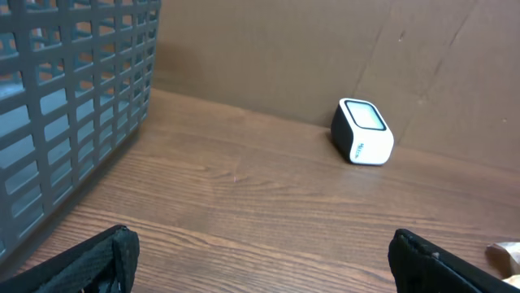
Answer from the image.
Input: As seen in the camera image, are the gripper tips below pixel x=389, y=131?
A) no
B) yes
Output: B
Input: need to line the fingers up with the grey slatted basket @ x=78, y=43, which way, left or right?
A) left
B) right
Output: A
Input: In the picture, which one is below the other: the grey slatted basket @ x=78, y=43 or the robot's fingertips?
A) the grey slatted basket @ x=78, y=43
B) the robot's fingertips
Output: B
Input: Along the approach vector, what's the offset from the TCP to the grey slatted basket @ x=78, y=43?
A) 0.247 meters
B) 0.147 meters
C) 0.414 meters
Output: B
